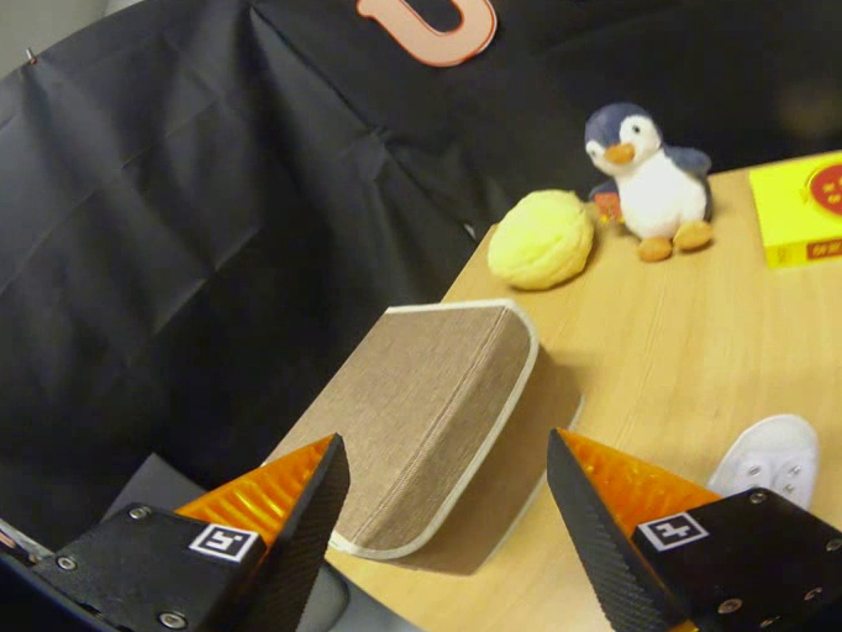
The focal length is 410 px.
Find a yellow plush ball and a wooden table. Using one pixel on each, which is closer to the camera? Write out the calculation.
Yellow plush ball: pixel (541, 240), depth ~ 55.3 cm
Wooden table: pixel (748, 358), depth ~ 30.4 cm
Depths: 30.4 < 55.3
Closer: wooden table
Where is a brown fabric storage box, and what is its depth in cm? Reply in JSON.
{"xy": [427, 420], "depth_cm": 28.0}
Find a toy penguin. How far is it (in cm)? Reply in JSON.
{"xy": [650, 182], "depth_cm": 46.5}
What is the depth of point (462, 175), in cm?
110.5
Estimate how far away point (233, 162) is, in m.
0.944
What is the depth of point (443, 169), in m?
1.100
